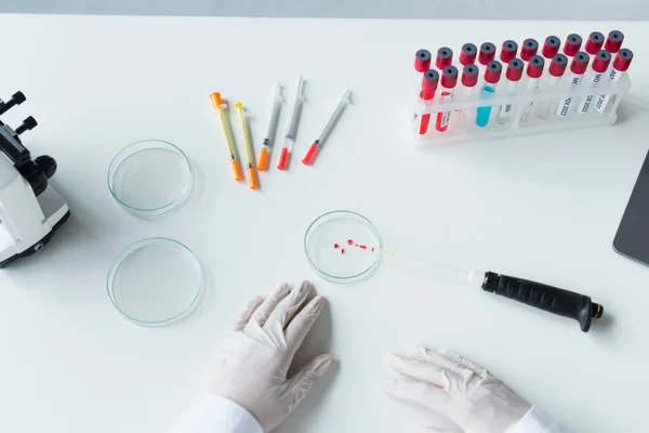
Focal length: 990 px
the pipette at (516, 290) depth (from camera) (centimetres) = 106
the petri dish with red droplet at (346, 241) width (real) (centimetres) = 9
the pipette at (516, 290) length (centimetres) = 25
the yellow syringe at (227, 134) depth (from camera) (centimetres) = 118
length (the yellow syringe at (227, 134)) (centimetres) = 11
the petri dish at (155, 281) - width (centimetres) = 11
